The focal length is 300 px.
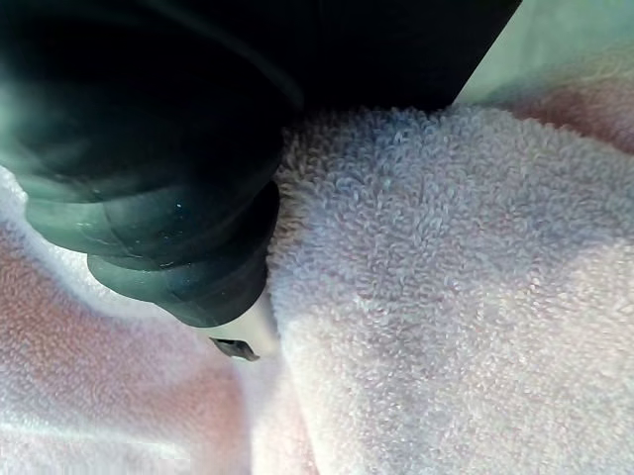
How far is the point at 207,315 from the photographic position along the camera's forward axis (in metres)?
0.069

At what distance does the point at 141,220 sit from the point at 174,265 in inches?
0.42

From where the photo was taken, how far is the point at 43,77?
0.040 m

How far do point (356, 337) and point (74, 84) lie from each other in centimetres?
7.3

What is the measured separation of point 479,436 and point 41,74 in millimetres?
122

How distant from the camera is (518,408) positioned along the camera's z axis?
0.081 m

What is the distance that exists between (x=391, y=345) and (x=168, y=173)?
0.066 m

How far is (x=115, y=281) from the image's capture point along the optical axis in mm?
63

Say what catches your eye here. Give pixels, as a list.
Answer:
- towel (446, 298)

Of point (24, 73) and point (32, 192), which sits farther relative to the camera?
point (32, 192)

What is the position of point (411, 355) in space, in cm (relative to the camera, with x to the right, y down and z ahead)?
(2.7, 2.8, 7.9)

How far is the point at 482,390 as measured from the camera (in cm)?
8.2

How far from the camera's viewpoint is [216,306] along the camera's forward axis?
67 millimetres

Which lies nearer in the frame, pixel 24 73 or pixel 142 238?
pixel 24 73

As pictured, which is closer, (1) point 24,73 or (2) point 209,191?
(1) point 24,73

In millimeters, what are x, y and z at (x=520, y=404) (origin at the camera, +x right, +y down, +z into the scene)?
(58, 42, 81)

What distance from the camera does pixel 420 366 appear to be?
81mm

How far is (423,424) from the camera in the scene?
83 mm
